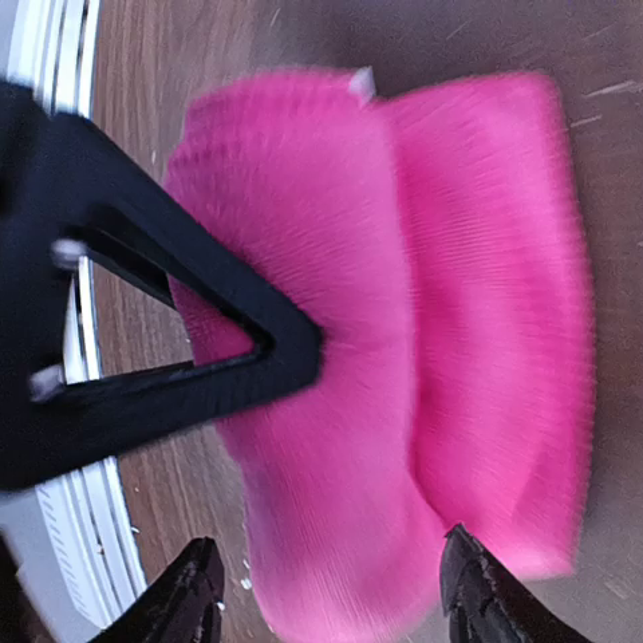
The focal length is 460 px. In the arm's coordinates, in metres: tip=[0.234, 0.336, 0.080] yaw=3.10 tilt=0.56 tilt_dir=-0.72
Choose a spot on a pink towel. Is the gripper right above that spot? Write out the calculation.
Pink towel: pixel (413, 220)
Spot straight below the gripper: (362, 527)
Offset right in the picture ≈ 0.003 m
Offset up in the picture ≈ 0.079 m
Picture right, in the arm's axes = (cos(yaw), sin(yaw)) = (cos(3.10), sin(3.10)) = (-0.999, 0.042)
Picture up, in the arm's axes = (-sin(yaw), cos(yaw)) = (-0.042, -0.999)
Move = offset right × picture right + offset up × picture up = 0.003 × (-0.999, 0.042) + 0.079 × (-0.042, -0.999) = (-0.006, -0.079) m
New position = tip + move = (0.234, 0.336) + (-0.006, -0.079) = (0.228, 0.257) m
Distance to move = √((-0.006)² + (-0.079)²) = 0.079 m
Lined up (within 0.02 m)? 0.079 ≥ 0.02, so no
